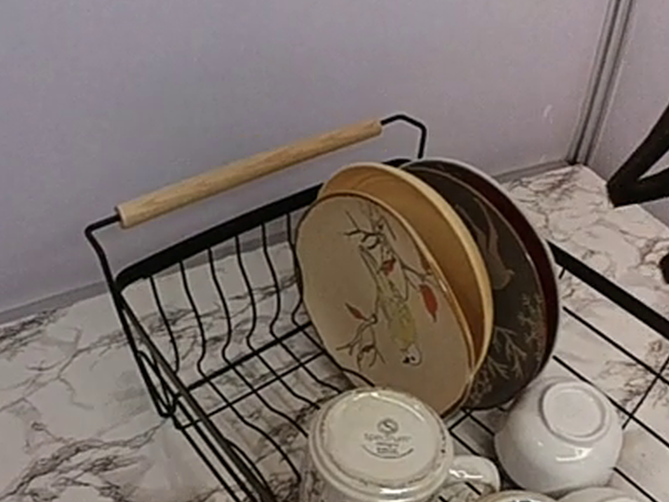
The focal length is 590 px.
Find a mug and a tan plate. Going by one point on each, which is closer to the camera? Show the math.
Mug: at (384, 457), depth ≈ 32.2 cm
Tan plate: at (378, 300), depth ≈ 47.3 cm
Comparison: 32.2 < 47.3
Closer to the camera: mug
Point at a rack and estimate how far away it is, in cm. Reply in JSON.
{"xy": [232, 361], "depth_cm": 54.9}
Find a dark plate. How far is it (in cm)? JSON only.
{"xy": [518, 344], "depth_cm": 43.7}
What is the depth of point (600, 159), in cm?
93.0
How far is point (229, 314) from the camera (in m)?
0.589
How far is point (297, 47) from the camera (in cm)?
58.7
